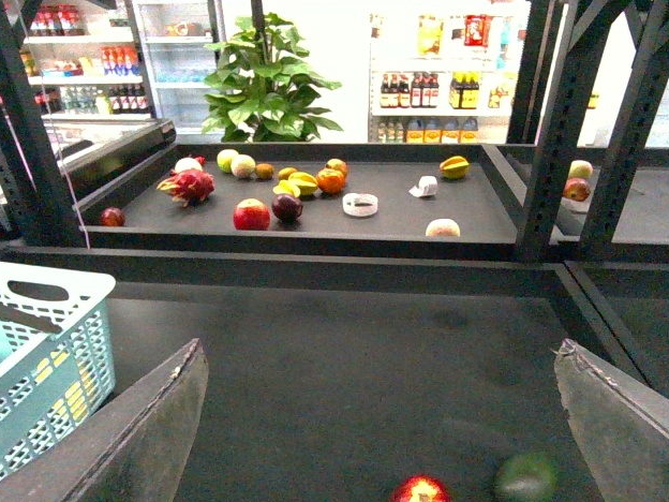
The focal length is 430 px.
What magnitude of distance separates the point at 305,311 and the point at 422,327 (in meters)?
0.22

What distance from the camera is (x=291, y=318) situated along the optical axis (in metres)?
0.81

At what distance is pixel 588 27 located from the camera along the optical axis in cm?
59.4

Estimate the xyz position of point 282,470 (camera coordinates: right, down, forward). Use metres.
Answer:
(-0.067, 0.284, 0.549)

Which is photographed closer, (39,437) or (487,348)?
(39,437)

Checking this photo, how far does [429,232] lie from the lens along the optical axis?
101.6 cm

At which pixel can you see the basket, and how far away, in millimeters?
[47, 347], 472 millimeters

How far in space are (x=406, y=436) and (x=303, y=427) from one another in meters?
0.14

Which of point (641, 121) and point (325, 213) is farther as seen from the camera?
point (325, 213)

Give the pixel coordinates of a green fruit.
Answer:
(526, 477)

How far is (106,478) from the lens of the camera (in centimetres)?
6.3

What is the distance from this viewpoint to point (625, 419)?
7.7 cm

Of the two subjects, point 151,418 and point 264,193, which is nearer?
point 151,418

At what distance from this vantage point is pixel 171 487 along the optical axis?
0.267 ft

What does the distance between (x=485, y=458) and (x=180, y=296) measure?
630 millimetres

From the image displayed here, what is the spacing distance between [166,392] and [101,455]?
0.02 metres

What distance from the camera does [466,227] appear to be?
3.573 ft

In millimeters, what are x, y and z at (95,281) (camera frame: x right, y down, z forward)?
(-310, 40, 554)

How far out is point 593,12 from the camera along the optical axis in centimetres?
57.7
